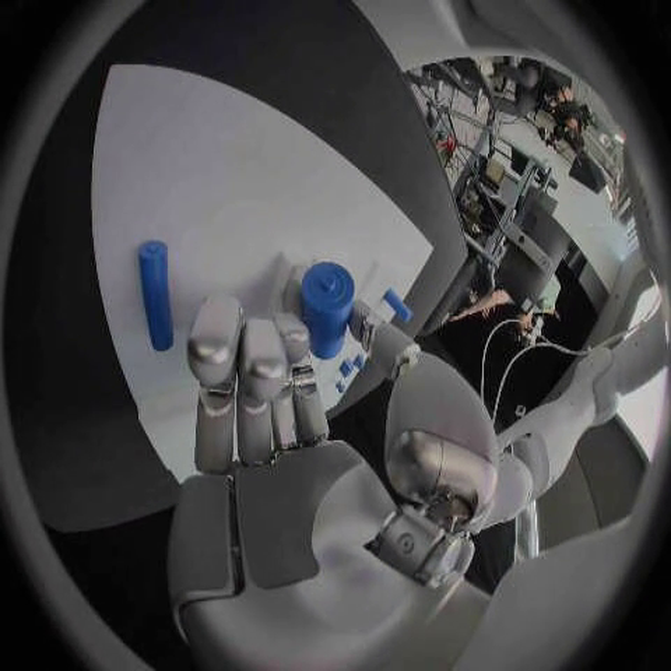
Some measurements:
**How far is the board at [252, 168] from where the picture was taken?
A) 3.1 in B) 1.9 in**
A

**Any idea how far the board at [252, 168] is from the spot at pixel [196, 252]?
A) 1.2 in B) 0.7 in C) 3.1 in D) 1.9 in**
D

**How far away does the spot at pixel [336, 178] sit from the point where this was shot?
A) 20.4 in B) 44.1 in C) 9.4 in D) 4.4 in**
D

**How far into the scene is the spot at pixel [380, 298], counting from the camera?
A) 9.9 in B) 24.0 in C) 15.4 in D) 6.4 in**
A

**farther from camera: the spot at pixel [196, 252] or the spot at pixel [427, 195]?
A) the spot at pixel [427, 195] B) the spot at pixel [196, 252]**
A

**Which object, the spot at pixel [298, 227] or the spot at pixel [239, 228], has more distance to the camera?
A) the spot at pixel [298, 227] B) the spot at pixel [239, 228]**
A

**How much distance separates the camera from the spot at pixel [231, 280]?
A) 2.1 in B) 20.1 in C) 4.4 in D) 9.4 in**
C

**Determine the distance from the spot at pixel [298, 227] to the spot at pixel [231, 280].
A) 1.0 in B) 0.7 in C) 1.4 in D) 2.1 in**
D

